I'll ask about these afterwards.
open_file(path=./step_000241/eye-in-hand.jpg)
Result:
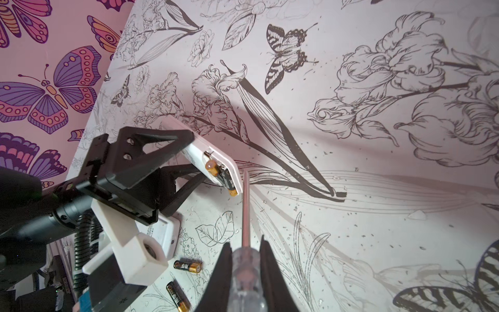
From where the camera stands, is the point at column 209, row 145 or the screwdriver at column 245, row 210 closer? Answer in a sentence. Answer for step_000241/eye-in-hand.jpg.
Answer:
Comparing the point at column 209, row 145 with the screwdriver at column 245, row 210, the nearer to the camera is the screwdriver at column 245, row 210.
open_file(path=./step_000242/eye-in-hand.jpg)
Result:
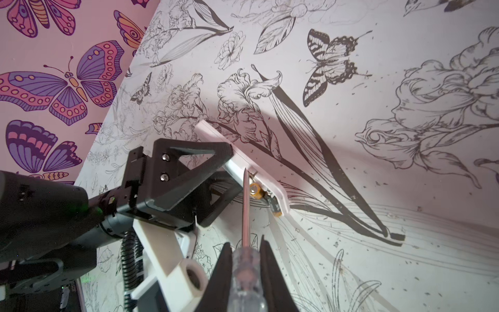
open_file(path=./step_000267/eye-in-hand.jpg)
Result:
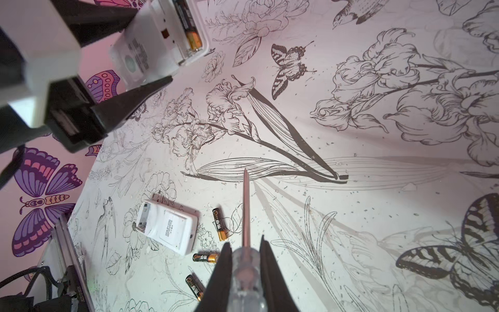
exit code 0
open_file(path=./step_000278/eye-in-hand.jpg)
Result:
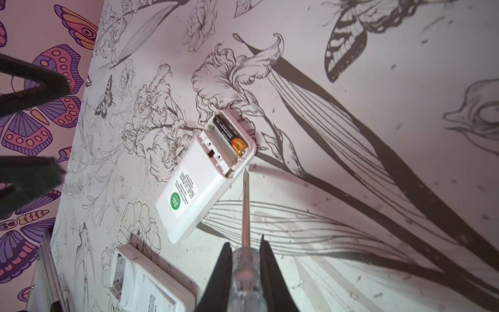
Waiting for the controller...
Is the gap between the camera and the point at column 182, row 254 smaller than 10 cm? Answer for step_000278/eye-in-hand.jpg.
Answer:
no
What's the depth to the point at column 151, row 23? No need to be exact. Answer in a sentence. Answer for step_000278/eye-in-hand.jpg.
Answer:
The point at column 151, row 23 is at a depth of 27 cm.
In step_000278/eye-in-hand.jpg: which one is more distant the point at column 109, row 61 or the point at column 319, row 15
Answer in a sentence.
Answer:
Of the two, the point at column 109, row 61 and the point at column 319, row 15, the farther is the point at column 109, row 61.
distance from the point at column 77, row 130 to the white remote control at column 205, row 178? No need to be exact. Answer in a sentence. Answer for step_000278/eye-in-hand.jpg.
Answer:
Going straight from the point at column 77, row 130 to the white remote control at column 205, row 178 covers 44 cm.
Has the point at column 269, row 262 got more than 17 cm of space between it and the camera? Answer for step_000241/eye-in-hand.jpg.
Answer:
no
